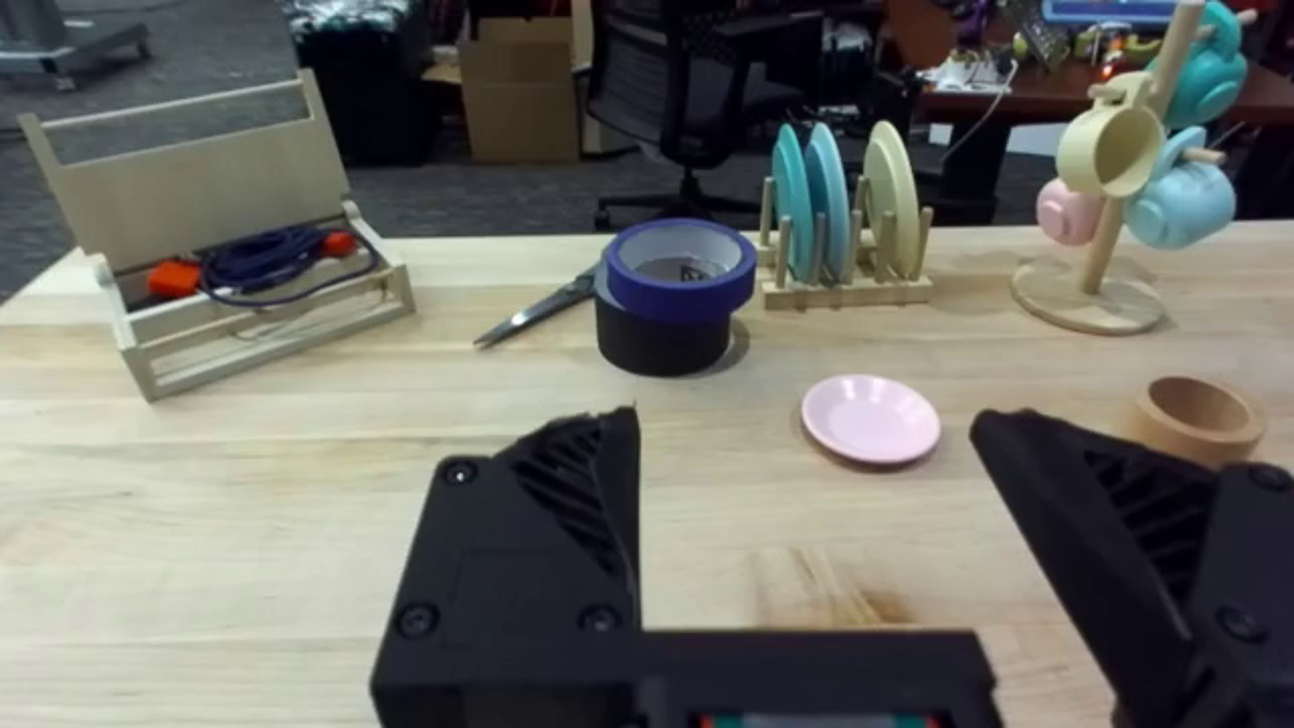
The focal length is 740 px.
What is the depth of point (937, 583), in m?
0.354
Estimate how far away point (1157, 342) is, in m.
0.513
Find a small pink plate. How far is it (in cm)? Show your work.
Location: (870, 415)
Edges: (802, 402), (938, 436)
Size in the image = sqrt((938 - 802)^2 + (436 - 402)^2) = 140 px
Actual size ≈ 7.9 cm
Distance = focal length * actual size / size in the image = 740 * 7.9 / 140 = 41.8 cm
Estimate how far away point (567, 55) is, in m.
2.894
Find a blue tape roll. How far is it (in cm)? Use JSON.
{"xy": [680, 261], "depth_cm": 52.4}
